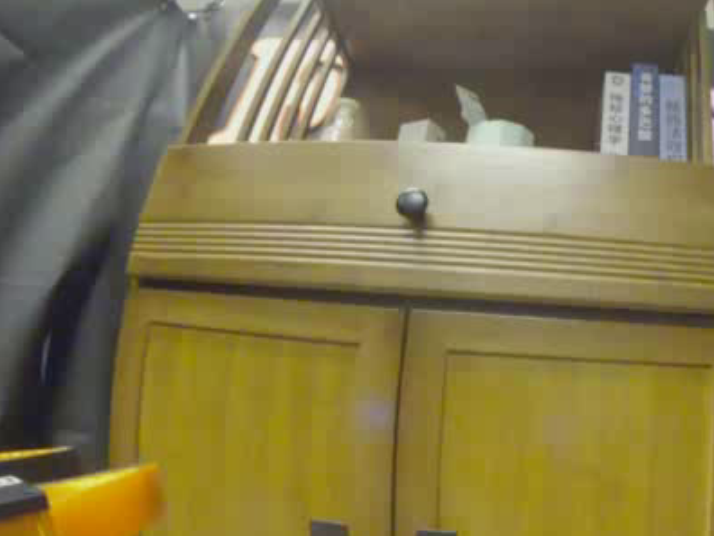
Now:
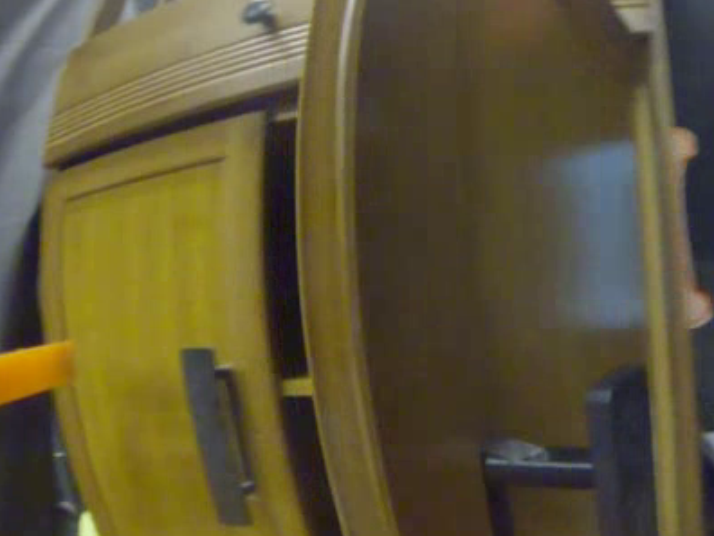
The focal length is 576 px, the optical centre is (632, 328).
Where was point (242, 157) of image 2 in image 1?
[378, 350]
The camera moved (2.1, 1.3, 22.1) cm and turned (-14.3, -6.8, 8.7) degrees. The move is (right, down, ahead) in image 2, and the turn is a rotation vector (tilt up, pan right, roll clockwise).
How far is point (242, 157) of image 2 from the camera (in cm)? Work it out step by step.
Match in image 1: (378, 350)
Lens distortion: too large to triangulate
Depth by eye ≈ 20.0 cm
